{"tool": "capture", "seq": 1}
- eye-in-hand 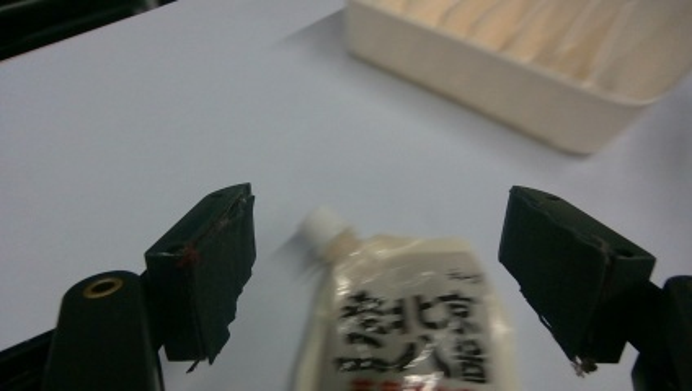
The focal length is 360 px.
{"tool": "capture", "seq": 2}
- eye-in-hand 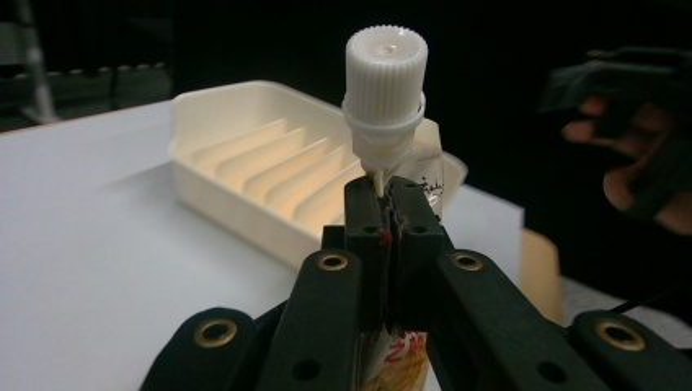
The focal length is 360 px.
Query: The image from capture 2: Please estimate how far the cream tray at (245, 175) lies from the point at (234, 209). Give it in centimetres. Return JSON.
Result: {"answer_cm": 3}
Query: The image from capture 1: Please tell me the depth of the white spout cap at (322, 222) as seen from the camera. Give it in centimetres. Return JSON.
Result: {"answer_cm": 17}
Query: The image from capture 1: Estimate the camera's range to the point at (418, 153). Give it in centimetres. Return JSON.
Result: {"answer_cm": 23}
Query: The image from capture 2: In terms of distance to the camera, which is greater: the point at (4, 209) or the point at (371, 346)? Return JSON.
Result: {"answer": "point at (4, 209)"}
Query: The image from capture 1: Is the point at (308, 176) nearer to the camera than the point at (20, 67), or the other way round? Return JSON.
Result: {"answer": "point at (308, 176)"}
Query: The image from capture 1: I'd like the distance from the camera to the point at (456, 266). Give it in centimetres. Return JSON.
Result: {"answer_cm": 16}
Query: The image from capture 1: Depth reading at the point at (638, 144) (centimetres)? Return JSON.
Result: {"answer_cm": 26}
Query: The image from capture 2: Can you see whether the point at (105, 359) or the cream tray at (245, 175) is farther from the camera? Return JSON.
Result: {"answer": "cream tray at (245, 175)"}
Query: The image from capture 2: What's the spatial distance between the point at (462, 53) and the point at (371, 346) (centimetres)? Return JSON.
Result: {"answer_cm": 86}
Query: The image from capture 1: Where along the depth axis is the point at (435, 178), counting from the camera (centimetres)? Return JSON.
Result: {"answer_cm": 22}
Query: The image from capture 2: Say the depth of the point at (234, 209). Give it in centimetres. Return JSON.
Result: {"answer_cm": 28}
